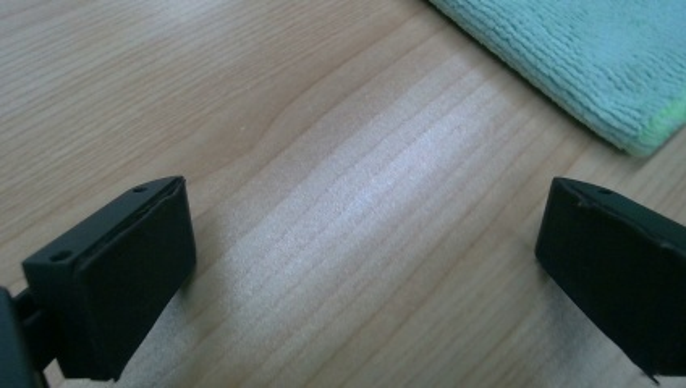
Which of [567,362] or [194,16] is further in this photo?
[194,16]

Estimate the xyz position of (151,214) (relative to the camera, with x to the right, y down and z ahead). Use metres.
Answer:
(-0.037, 0.004, 0.068)

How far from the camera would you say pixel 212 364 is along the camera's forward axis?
8.4cm

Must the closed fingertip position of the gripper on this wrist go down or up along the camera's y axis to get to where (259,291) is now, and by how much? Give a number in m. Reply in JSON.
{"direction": "down", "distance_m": 0.019}

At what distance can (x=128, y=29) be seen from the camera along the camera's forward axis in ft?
0.411

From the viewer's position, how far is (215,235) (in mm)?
97

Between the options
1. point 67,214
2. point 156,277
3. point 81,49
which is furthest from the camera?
point 81,49

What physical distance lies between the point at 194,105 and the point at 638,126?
136 millimetres

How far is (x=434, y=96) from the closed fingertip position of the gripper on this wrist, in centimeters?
4.4

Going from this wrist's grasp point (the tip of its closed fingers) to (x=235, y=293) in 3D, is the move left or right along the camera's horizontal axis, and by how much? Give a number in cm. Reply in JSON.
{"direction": "left", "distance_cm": 3.8}

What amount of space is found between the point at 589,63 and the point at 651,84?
1.9 cm

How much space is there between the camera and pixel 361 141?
0.108 m

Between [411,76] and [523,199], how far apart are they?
5.3cm

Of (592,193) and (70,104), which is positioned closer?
(592,193)

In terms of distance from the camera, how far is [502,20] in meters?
0.118

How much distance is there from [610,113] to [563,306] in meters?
0.060

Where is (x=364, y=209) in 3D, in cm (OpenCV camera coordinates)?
(0.7, 0.5, 10.0)

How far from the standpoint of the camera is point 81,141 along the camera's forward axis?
107 millimetres

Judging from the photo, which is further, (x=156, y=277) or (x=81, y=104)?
(x=81, y=104)

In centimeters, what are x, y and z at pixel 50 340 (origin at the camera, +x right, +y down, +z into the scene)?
(-4.5, 2.3, 5.4)

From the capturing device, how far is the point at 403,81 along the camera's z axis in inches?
4.63

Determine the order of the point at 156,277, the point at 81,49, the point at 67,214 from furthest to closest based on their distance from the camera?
the point at 81,49, the point at 67,214, the point at 156,277

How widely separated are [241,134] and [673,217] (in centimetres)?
13.0

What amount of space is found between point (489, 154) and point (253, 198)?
0.238 feet

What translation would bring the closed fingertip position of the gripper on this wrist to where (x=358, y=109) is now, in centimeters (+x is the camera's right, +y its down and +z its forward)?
(-0.5, -3.4, 0.1)

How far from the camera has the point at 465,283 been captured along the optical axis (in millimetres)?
93

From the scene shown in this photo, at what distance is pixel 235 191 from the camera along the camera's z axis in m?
0.102
